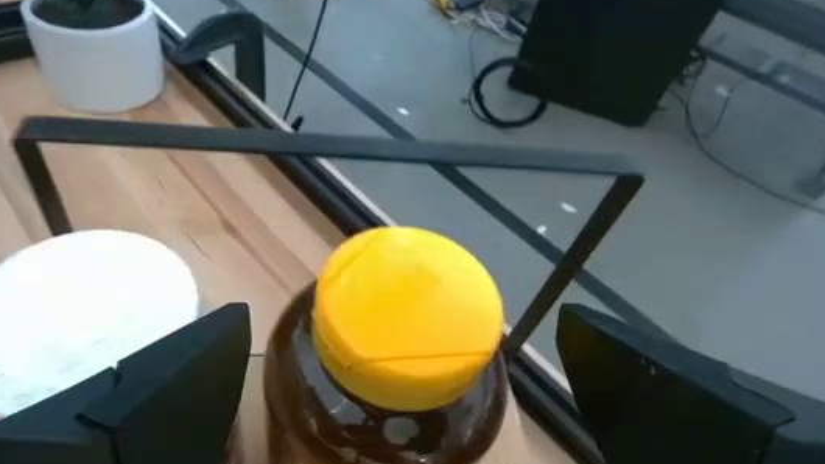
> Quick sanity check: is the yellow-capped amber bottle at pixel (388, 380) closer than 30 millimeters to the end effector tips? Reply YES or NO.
YES
